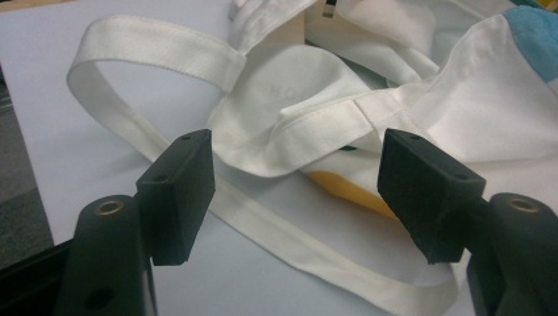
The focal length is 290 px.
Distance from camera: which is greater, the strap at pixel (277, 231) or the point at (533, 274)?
The strap at pixel (277, 231)
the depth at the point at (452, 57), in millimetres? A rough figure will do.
199 mm
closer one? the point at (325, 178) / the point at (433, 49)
The point at (325, 178)
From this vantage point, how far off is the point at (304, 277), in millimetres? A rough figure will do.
187 mm
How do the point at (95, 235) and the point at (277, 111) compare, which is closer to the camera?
The point at (95, 235)
